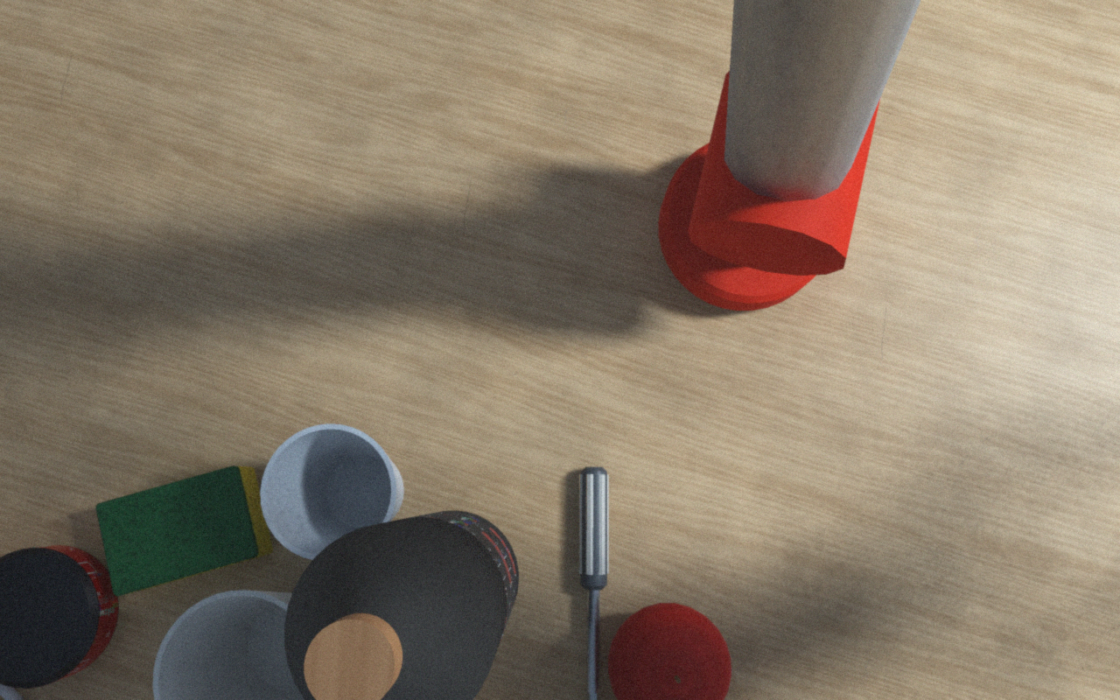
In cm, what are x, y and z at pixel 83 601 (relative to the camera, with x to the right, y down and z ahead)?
(-29.5, 15.6, 58.0)

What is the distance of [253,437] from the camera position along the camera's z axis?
63.1 centimetres

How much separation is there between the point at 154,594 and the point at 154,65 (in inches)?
14.49

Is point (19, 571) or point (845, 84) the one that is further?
point (19, 571)

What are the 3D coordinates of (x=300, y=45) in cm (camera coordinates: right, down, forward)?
(-18.6, -21.8, 67.2)

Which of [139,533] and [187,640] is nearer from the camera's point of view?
[187,640]

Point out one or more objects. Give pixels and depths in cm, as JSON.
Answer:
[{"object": "can", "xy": [52, 614], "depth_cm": 57.9}, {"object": "cup", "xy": [227, 650], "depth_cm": 58.0}]

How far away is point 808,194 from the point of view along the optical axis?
0.475 m

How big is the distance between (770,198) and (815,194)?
0.074ft

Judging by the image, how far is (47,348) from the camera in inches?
25.15

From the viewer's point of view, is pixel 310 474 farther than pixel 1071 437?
No

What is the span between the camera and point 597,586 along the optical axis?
600 mm

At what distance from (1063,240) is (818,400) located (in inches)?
8.18

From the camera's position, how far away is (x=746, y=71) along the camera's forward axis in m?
0.376

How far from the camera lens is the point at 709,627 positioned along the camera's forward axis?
0.565 metres

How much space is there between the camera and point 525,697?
607 millimetres

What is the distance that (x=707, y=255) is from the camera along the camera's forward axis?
0.615 m

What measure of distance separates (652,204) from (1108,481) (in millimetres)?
358
